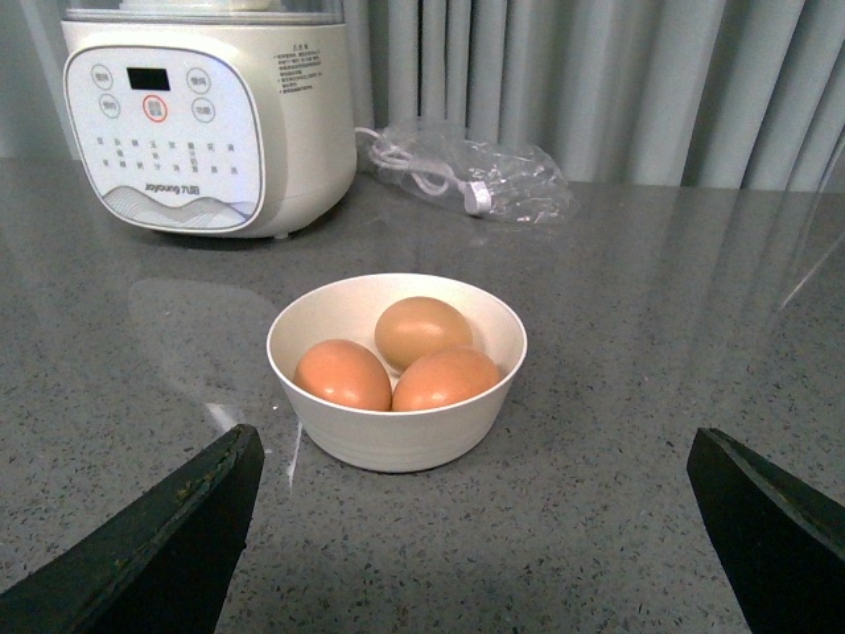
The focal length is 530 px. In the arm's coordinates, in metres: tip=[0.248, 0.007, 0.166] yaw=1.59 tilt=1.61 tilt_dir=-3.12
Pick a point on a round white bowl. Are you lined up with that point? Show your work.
Round white bowl: at (395, 429)
Where the gripper would land, going straight down: below the image
Error right in the image ≈ -0.020 m
Error up in the image ≈ 0.079 m
Image right, in the arm's axes = (cos(yaw), sin(yaw)) = (cos(1.59), sin(1.59)) = (-0.019, 1.000)
Image up, in the arm's axes = (-sin(yaw), cos(yaw)) = (-1.000, -0.019)
Move = error right × image right + error up × image up = -0.020 × (-0.019, 1.000) + 0.079 × (-1.000, -0.019) = (-0.079, -0.022) m
Target = tip + move = (0.248, 0.007) + (-0.079, -0.022) = (0.169, -0.015) m
Distance to move = √((-0.079)² + (-0.022)²) = 0.082 m
Lined up (within 0.02 m)? 0.082 ≥ 0.02, so no
